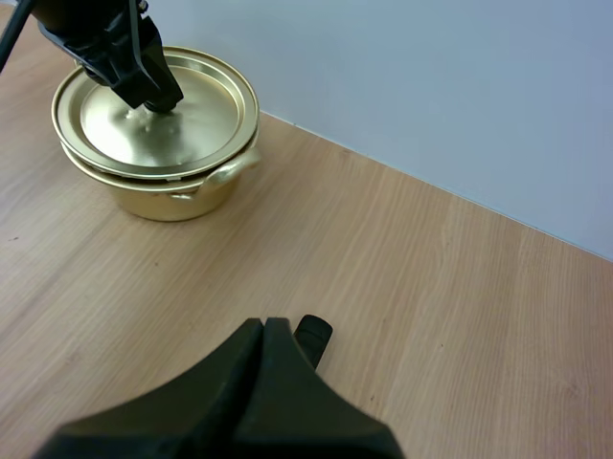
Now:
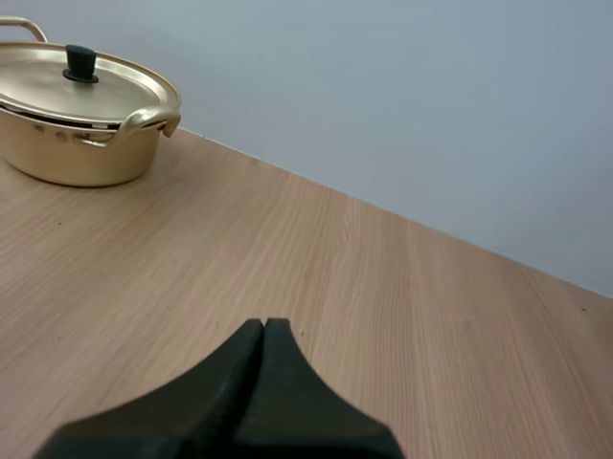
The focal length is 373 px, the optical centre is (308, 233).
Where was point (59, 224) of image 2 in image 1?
[156, 264]
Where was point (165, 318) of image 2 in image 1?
hidden
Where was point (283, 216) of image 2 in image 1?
[371, 235]
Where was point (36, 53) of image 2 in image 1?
hidden
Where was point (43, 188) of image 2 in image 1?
[143, 221]
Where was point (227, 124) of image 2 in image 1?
[318, 113]
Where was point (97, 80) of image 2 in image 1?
[177, 110]
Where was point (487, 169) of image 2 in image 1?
out of view
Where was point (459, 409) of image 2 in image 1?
out of view
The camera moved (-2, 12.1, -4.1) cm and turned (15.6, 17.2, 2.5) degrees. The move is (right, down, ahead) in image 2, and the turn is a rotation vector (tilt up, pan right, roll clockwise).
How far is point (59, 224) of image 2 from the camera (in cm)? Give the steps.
Same point in image 1: (156, 264)
Lens distortion: small
Corrected for the turn = (156, 264) rotated by (-15.6, -17.2, -2.5) degrees = (-13, 402)
Disparity in y = 402 - 224 = 178 px
Pixels from centre = 402 - 233 = 169 px
Depth = (focal length * move down - pixels from centre * move ahead) / disparity = (373 * 12.1 - 169 * (-4.1)) / 178 = (4513.3 - (-692.9)) / 178 = 5206.2 / 178 = 29.2 cm
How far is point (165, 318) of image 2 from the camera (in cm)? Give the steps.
Same point in image 1: hidden, so can't triangulate
Estimated depth ~ 25.4 cm
